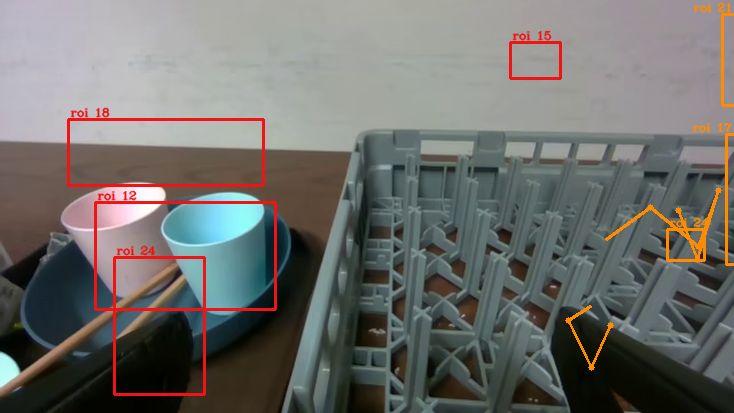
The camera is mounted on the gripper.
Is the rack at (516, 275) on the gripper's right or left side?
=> right
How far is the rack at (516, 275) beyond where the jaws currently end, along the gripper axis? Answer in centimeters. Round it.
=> roughly 21 centimetres
